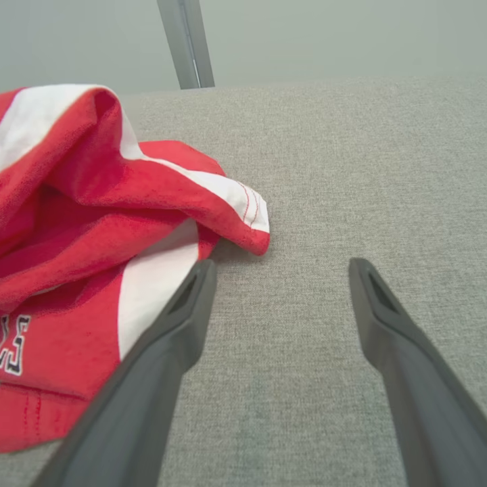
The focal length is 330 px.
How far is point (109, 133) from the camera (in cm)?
15.0
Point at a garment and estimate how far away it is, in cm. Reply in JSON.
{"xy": [7, 223], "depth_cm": 13.5}
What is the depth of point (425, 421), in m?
0.062
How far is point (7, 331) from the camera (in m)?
0.142
